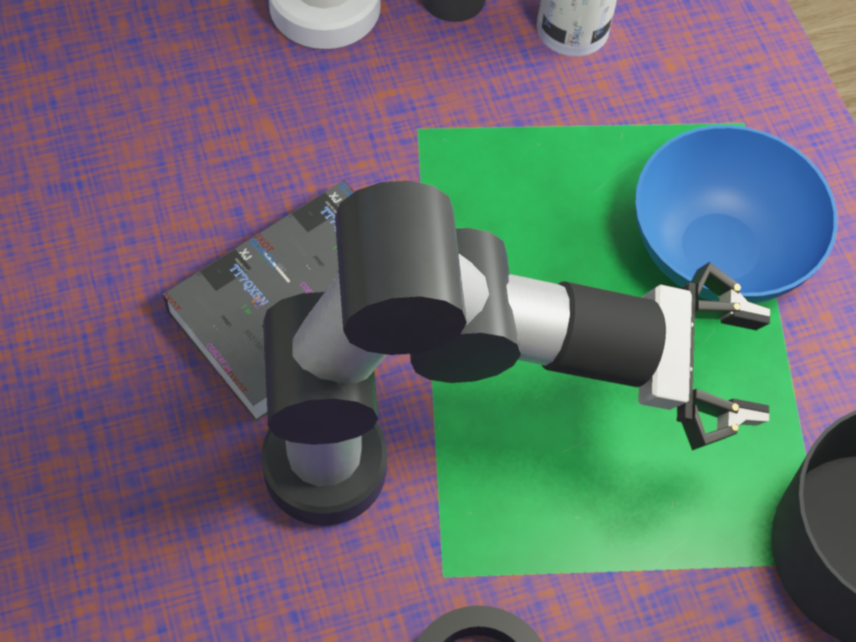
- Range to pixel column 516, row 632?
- 110.4 centimeters.
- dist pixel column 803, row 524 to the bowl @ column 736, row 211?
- 34.1 centimeters.
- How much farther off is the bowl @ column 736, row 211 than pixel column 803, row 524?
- 23.4 centimeters.
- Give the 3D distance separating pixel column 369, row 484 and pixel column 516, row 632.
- 16.0 centimeters.
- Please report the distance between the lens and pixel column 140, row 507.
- 116.5 centimeters.
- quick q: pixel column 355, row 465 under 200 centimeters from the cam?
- Yes.
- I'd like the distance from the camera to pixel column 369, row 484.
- 114.4 centimeters.
